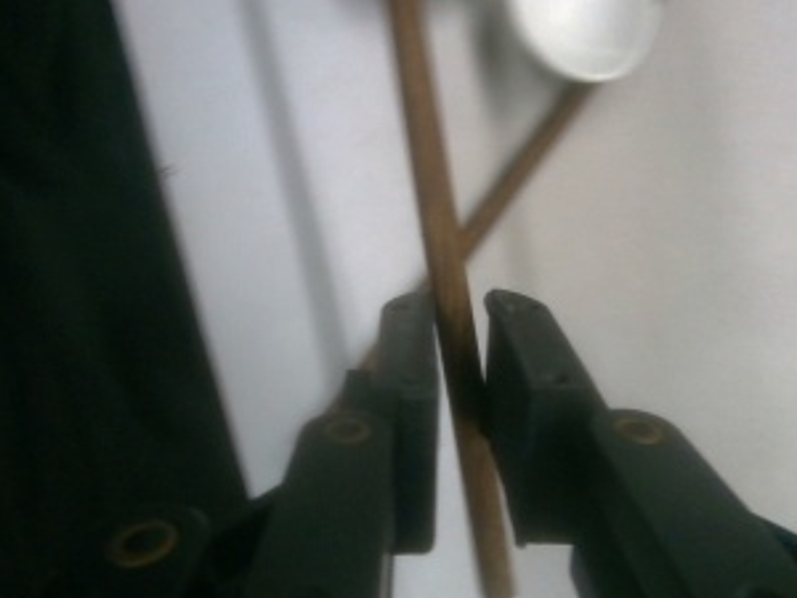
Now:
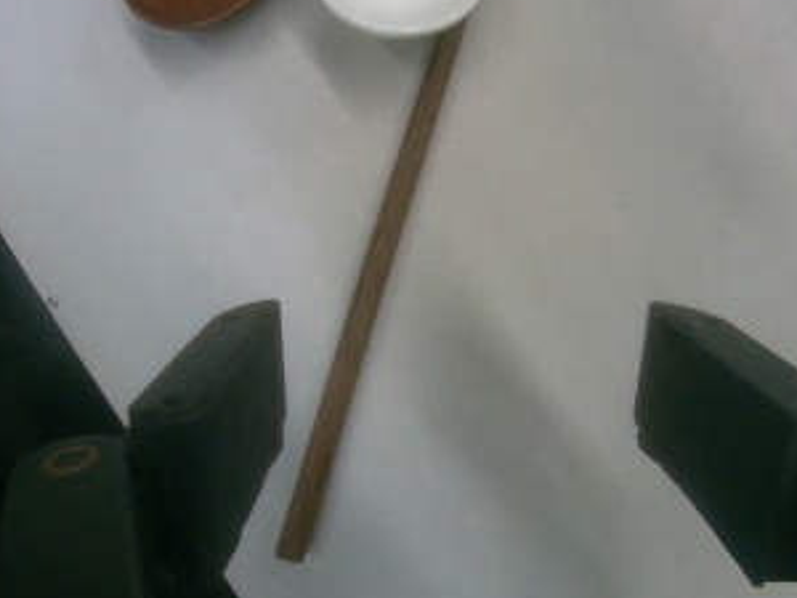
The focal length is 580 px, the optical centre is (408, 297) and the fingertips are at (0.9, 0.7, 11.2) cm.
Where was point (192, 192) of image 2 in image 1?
[329, 121]
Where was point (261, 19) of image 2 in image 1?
out of view
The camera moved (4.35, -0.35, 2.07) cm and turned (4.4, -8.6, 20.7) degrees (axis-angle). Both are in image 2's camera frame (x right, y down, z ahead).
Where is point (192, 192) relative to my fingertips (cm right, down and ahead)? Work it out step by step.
In image 1: (329, 121)
Lens distortion: small
Corrected for the turn = (329, 121) rotated by (-4.4, 8.6, -20.7) degrees = (368, 193)
Parallax in x = 368 - 192 = 176 px
Pixels from centre = 368 - 408 = -40 px
Depth = (focal length × move right - pixels from centre × move ahead) / parallax = (580 × 4.35 - (-40) × 2.07) / 176 = (2523 - (-82.8)) / 176 = 2605.8 / 176 = 14.8 cm
Right of the camera = (x - centre x) × depth / focal length = (192 - 408) × 14.8 / 580 = -5.5 cm
Down from the camera = (y - centre y) × depth / focal length = (192 - 297) × 14.8 / 580 = -2.7 cm
From the fingertips = (right, down, depth) - fingertips = (-5.5, -2.7, 14.8) - (0.9, 0.7, 11.2) = (-6.4, -3.4, 3.6) cm
Would closing now pinch that exact spot? no
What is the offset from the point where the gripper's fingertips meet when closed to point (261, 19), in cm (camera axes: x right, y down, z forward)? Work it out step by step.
In image 1: out of view, so can't triangulate
Depth by eye ≈ 15.0 cm
Right of the camera = (x - centre x) × depth / focal length = (261 - 408) × 15.0 / 580 = -3.8 cm
Down from the camera = (y - centre y) × depth / focal length = (19 - 297) × 15.0 / 580 = -7.2 cm
From the fingertips = (right, down, depth) - fingertips = (-3.8, -7.2, 15.0) - (0.9, 0.7, 11.2) = (-4.7, -7.9, 3.8) cm
Would closing now pinch that exact spot? no
